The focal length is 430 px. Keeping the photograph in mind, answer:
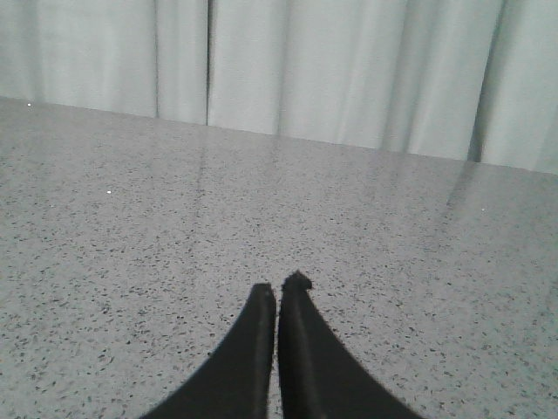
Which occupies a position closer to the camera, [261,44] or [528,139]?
[261,44]

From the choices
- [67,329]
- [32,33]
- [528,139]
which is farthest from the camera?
[528,139]

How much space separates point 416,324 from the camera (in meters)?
0.27

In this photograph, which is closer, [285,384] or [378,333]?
[285,384]

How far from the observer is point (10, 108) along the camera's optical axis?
0.57 metres

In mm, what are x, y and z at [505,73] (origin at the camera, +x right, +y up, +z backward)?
(317, 166, -610)

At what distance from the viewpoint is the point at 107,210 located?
350mm

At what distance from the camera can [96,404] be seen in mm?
187

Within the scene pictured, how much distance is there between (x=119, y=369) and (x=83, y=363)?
0.057 ft

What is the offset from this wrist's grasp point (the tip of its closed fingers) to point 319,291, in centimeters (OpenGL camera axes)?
(2.7, -3.3, -17.1)

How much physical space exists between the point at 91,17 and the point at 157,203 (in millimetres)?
318

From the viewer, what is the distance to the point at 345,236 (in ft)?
1.21

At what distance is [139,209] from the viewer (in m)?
0.36

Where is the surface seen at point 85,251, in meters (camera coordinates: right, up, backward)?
(-0.131, -0.040, -0.291)

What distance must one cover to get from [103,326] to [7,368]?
0.04 meters

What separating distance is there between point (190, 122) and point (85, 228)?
0.32 meters

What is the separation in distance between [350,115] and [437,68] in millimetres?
130

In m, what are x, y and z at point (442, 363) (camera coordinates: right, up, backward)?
(0.091, -0.095, -0.241)

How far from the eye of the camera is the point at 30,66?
57.8 centimetres

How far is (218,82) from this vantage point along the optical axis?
1.932 feet

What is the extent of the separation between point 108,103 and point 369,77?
1.183ft

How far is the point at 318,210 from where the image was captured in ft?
1.34

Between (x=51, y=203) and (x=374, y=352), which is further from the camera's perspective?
(x=51, y=203)

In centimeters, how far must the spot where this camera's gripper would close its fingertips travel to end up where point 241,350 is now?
3.7

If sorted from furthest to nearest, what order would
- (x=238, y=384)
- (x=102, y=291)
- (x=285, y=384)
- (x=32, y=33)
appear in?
(x=32, y=33) → (x=102, y=291) → (x=285, y=384) → (x=238, y=384)

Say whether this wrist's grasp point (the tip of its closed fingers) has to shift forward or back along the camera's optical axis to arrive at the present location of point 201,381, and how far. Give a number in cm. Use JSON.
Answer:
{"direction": "back", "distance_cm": 4.6}

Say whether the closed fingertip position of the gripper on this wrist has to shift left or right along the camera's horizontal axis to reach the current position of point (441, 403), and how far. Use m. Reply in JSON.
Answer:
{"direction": "right", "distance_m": 0.080}
